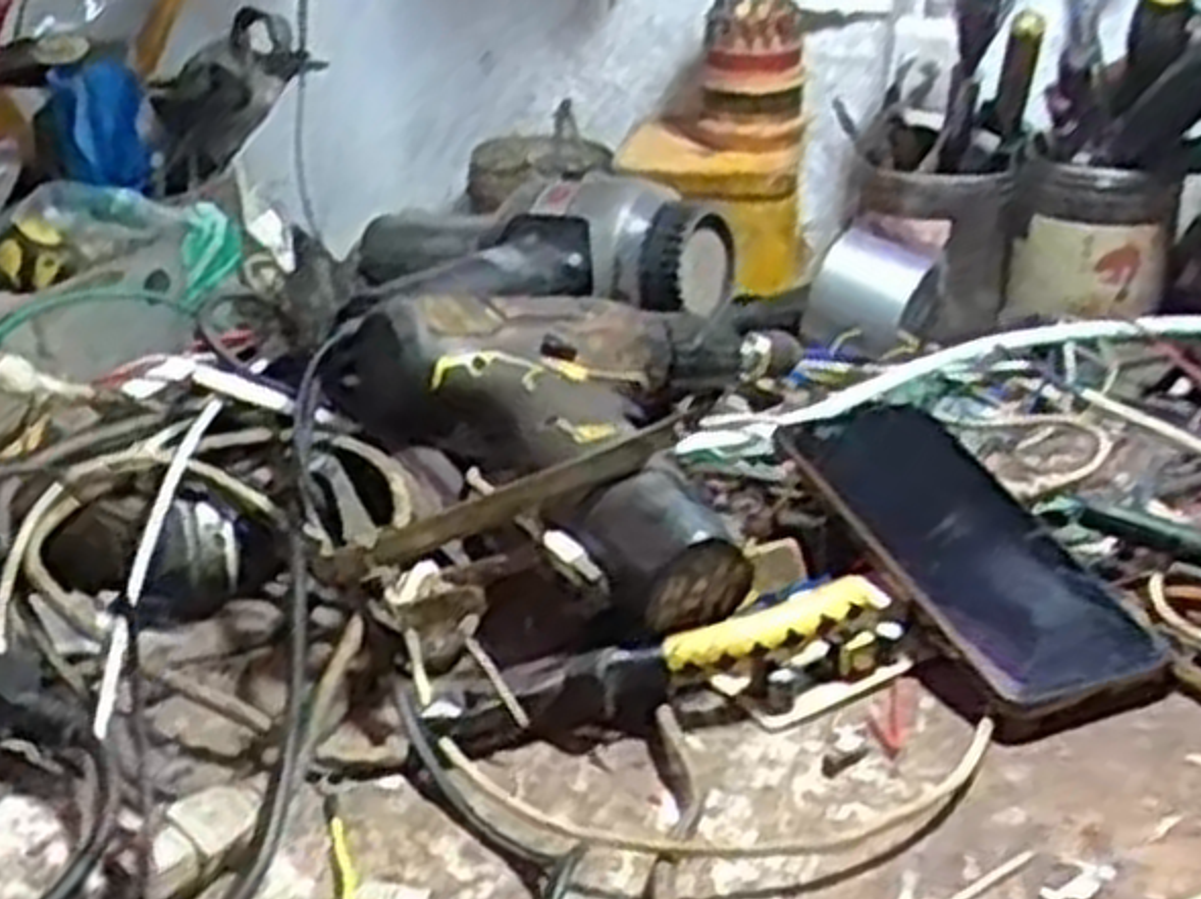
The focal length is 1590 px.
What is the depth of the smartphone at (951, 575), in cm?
63.5
